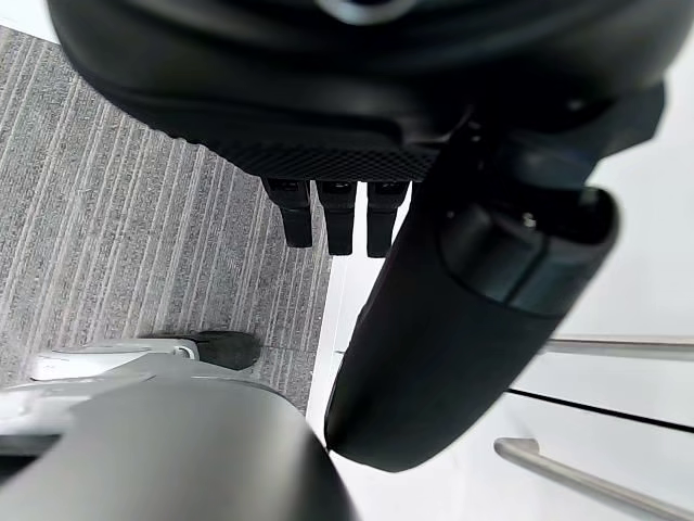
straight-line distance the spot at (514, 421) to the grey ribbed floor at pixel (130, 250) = 64 cm.
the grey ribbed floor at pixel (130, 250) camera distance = 57 cm.
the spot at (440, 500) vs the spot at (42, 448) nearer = The spot at (42, 448).
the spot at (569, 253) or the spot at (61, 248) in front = The spot at (569, 253).
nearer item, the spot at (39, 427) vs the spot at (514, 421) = The spot at (39, 427).
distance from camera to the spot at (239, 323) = 62 cm.
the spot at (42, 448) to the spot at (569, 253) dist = 12 cm.
